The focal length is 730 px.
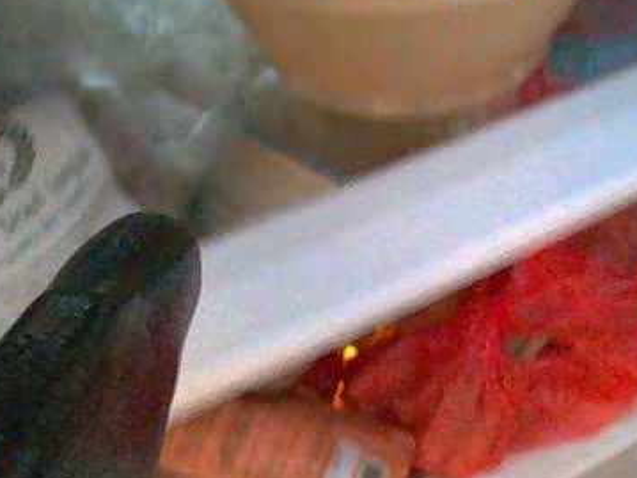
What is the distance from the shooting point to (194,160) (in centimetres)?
29.2

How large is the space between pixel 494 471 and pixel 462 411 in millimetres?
40

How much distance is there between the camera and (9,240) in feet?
0.696

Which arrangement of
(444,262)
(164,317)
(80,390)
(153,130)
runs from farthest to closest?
(153,130) > (444,262) > (164,317) > (80,390)

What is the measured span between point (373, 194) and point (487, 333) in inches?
6.37

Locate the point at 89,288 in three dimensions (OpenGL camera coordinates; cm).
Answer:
(-2.4, -0.5, -7.8)

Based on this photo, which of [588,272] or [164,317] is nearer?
[164,317]

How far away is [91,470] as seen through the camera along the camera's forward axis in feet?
0.223

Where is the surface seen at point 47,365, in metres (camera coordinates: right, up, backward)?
(-0.024, -0.011, -0.067)

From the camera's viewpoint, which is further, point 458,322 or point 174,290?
point 458,322

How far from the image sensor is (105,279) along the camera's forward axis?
0.080m

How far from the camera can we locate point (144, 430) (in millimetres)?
82

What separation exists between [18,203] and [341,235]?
0.108 m

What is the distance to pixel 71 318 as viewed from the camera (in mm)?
73

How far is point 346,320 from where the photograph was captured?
148 millimetres

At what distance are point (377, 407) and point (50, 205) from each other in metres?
0.180

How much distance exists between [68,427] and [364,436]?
26.6cm

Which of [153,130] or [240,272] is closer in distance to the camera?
[240,272]

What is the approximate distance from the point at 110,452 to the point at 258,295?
7.9 cm

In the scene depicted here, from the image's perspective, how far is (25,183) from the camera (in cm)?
21.6

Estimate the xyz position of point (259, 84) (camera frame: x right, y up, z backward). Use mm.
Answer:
(-23, 63, -294)

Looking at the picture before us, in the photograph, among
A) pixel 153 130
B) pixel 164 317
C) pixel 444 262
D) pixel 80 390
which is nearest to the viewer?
pixel 80 390

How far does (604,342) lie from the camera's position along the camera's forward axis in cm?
28.5
